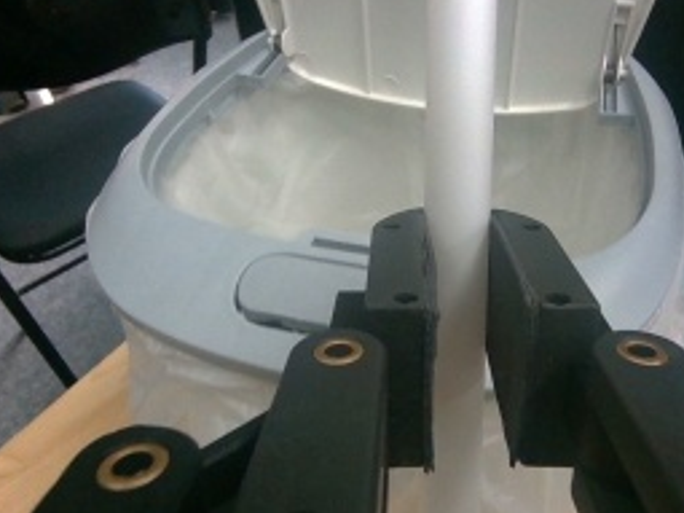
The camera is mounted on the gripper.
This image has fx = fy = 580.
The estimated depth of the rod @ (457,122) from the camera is 10.2cm.
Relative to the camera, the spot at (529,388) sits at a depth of 7.9cm.
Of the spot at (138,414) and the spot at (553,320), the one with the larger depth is the spot at (138,414).
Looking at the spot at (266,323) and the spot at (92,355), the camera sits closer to the spot at (266,323).
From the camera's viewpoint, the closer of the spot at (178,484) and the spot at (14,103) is the spot at (178,484).
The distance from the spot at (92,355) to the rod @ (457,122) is 127.5cm.
